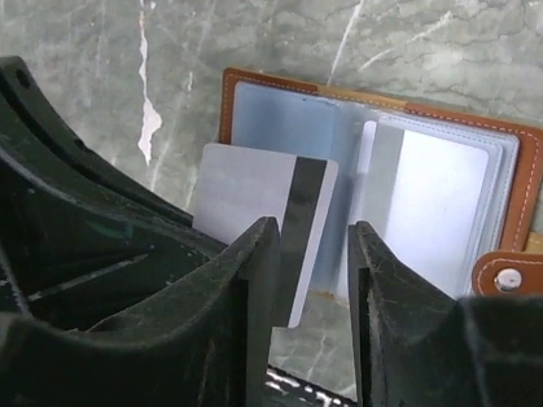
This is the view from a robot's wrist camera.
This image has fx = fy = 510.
I'd like the distance from the camera to pixel (17, 101).
[A] 19 cm [B] 37 cm [C] 75 cm [D] 9 cm
=> A
Which of pixel (526, 97) or pixel (287, 121) is the shorter distance from the camera?
[A] pixel (287, 121) [B] pixel (526, 97)
=> B
depth check: pixel (101, 11) beyond pixel (437, 38)?
[A] Yes [B] No
=> A
